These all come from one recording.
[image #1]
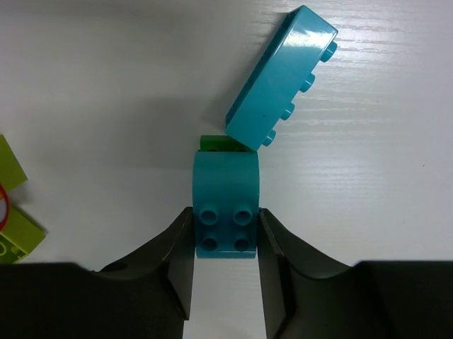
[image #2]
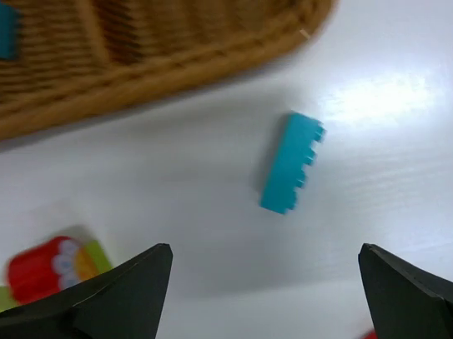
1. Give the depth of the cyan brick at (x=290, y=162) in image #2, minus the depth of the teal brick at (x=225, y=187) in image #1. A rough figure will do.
7 cm
